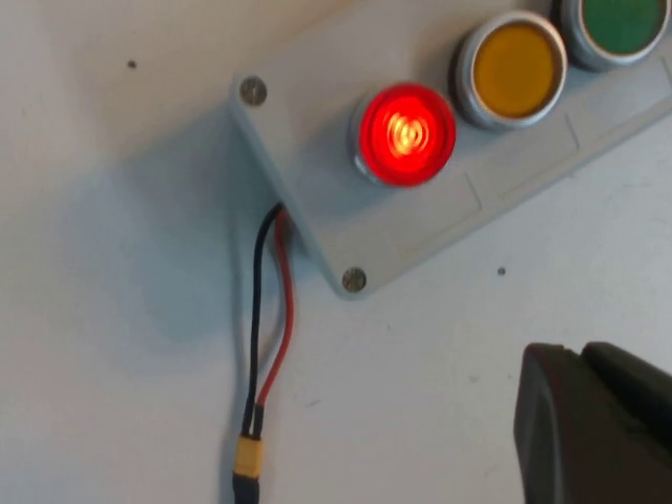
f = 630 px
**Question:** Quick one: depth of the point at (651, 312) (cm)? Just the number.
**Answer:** 26.9

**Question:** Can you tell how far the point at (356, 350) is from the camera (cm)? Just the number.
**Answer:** 25.5

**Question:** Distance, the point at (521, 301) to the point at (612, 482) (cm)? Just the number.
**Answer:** 19.5

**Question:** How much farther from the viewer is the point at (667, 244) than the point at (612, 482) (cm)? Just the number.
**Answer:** 19.3

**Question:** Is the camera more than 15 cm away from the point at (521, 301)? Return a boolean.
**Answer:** true

